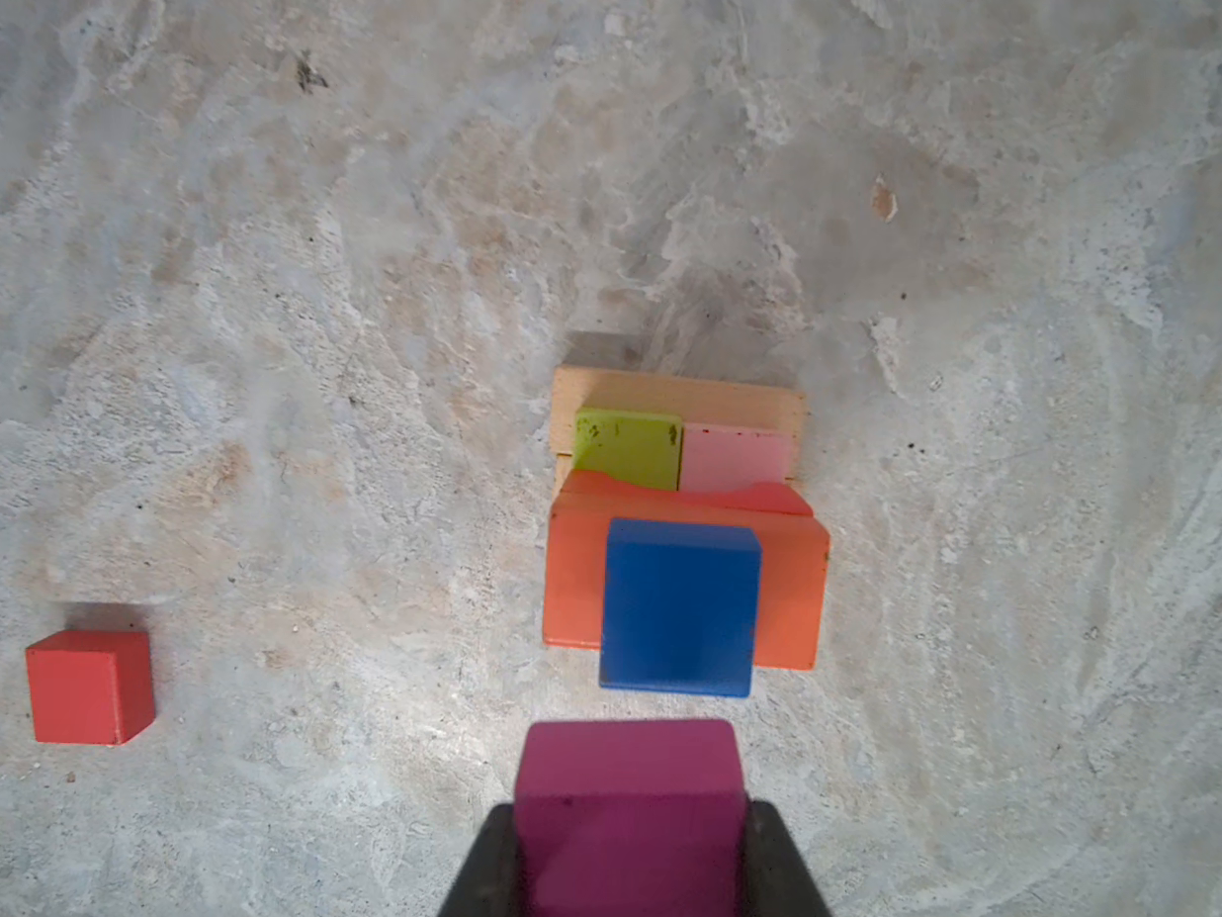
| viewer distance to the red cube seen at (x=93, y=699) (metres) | 0.214 |
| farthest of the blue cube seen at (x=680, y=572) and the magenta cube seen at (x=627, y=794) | blue cube |
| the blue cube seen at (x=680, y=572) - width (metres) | 0.029 |
